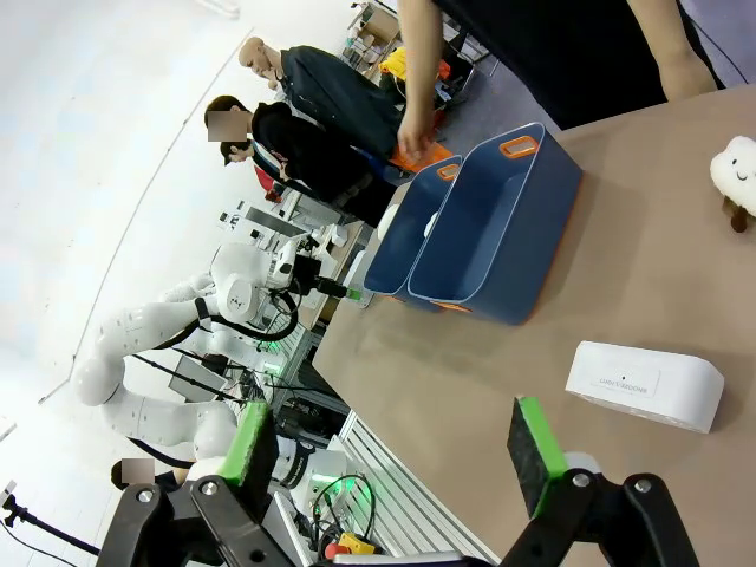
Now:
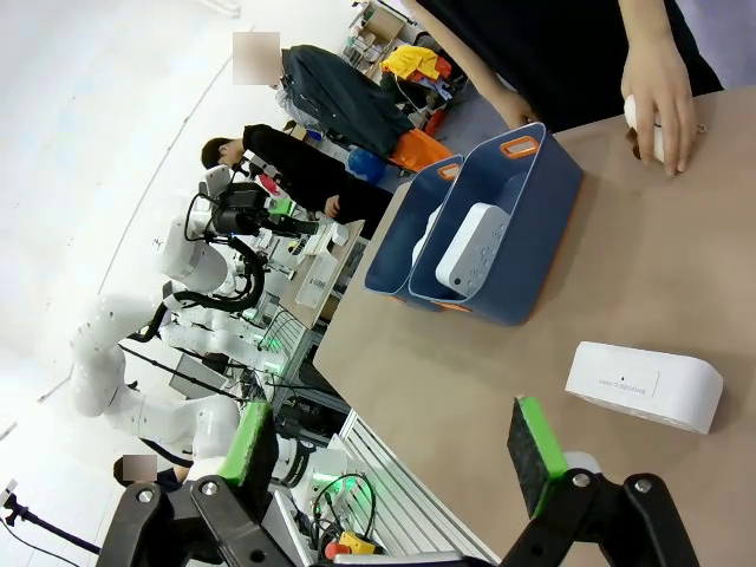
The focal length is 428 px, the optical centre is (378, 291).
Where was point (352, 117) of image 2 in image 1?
[351, 118]
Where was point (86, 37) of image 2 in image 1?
[86, 38]
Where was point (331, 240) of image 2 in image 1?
[330, 241]
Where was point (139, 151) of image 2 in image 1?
[139, 152]
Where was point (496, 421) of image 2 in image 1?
[496, 421]
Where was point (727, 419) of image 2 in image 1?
[727, 418]
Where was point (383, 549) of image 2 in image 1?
[382, 550]
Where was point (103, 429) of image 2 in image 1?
[102, 432]
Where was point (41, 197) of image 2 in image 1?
[41, 198]
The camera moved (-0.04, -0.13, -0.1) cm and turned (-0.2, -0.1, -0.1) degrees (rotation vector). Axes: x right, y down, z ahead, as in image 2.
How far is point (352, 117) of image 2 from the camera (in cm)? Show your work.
In image 1: (351, 118)
Lens distortion: too large to triangulate
Estimated depth ≈ 197.7 cm
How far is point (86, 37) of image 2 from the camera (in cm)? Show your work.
In image 1: (86, 38)
Lens distortion: too large to triangulate
Estimated depth ≈ 334.5 cm
